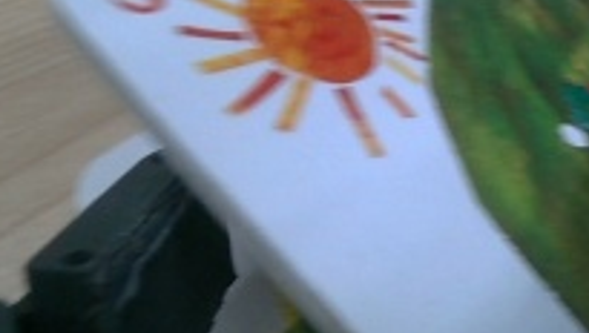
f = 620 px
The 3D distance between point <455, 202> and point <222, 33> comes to 3.9 cm.
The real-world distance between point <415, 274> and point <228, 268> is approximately 3.1 cm.
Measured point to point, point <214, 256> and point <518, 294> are 4.1 cm apart.
